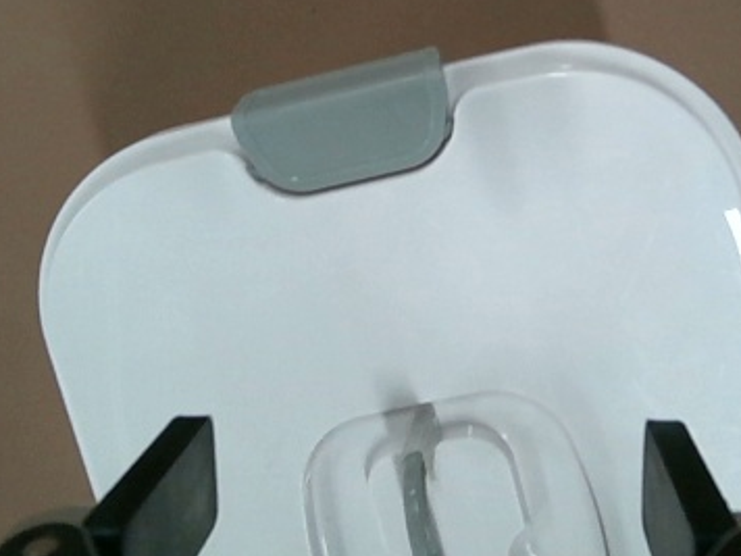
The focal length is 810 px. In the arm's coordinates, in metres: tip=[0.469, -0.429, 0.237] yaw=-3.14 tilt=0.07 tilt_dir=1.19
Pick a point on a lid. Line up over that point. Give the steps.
Lid: pixel (427, 355)
Spot straight below the gripper: (453, 322)
Offset right in the picture ≈ -0.008 m
Offset up in the picture ≈ -0.011 m
Picture right, in the arm's axes = (cos(yaw), sin(yaw)) = (cos(-3.14), sin(-3.14)) = (-1.000, -0.002)
Picture up, in the arm's axes = (-sin(yaw), cos(yaw)) = (0.002, -1.000)
Move = offset right · picture right + offset up · picture up = -0.008 · (-1.000, -0.002) + (-0.011) · (0.002, -1.000) = (0.008, 0.011) m
New position = tip + move = (0.469, -0.429) + (0.008, 0.011) = (0.477, -0.418) m
Length of the move = √(0.008² + 0.011²) = 0.014 m
Lined up before the move (within 0.02 m)? 0.014 < 0.02, so yes
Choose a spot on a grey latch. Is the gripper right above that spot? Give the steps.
Grey latch: pixel (373, 119)
Spot straight below the gripper: (453, 322)
Offset right in the picture ≈ -0.021 m
Offset up in the picture ≈ 0.064 m
Picture right, in the arm's axes = (cos(yaw), sin(yaw)) = (cos(-3.14), sin(-3.14)) = (-1.000, -0.002)
Picture up, in the arm's axes = (-sin(yaw), cos(yaw)) = (0.002, -1.000)
Move = offset right · picture right + offset up · picture up = -0.021 · (-1.000, -0.002) + 0.064 · (0.002, -1.000) = (0.021, -0.064) m
New position = tip + move = (0.469, -0.429) + (0.021, -0.064) = (0.490, -0.493) m
Length of the move = √(0.021² + (-0.064)²) = 0.067 m
Lined up (within 0.02 m)? 0.067 ≥ 0.02, so no
